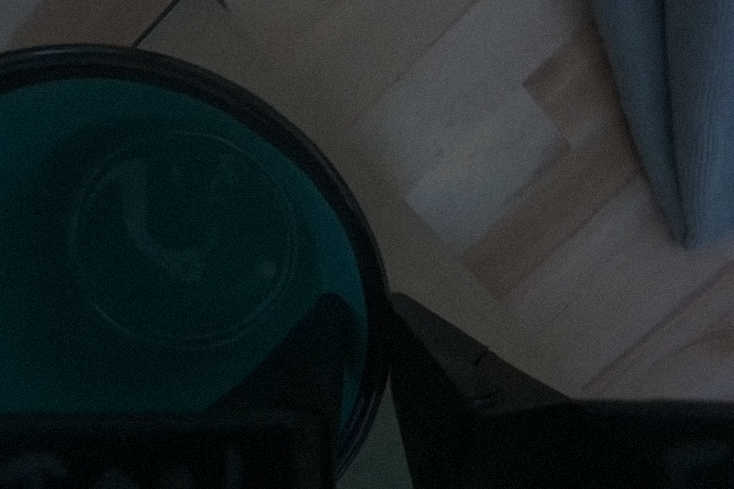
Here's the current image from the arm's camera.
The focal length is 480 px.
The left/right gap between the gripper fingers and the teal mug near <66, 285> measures 0.09 m left.
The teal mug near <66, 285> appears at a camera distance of 0.15 m.
